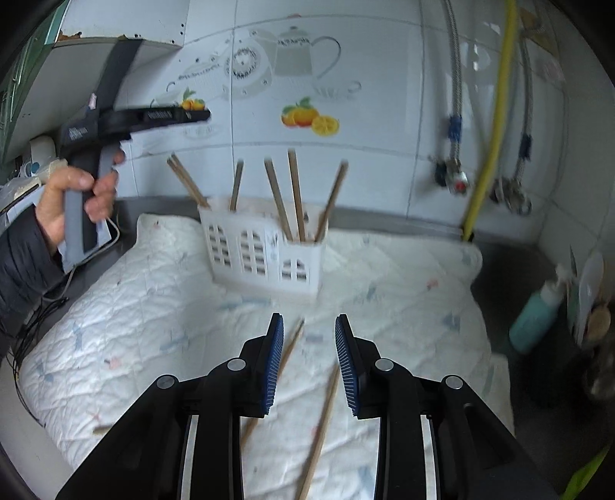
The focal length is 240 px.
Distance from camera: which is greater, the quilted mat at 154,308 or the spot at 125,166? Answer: The spot at 125,166
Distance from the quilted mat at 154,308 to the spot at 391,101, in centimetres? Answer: 51.3 centimetres
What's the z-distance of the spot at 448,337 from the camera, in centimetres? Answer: 29.7 centimetres
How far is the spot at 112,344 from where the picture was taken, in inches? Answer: 10.1 inches
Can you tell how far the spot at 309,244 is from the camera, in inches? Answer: 12.1 inches
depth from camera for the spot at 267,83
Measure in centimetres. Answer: 31.8 centimetres
